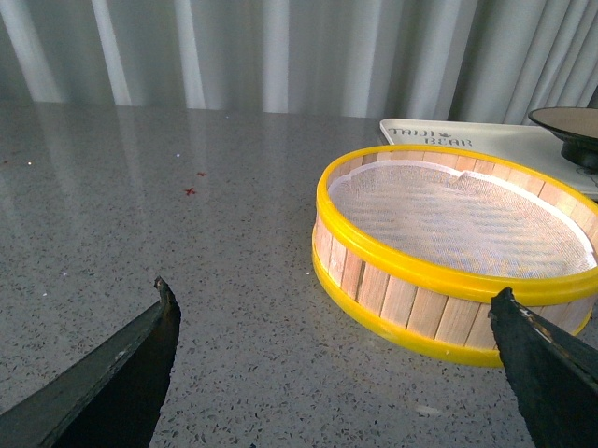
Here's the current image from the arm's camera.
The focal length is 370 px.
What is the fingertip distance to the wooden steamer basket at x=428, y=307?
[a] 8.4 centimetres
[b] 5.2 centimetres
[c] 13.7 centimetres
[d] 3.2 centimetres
c
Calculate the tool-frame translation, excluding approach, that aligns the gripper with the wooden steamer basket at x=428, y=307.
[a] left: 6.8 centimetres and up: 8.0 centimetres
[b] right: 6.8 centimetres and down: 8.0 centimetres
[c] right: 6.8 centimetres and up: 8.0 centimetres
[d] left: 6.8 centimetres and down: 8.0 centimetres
b
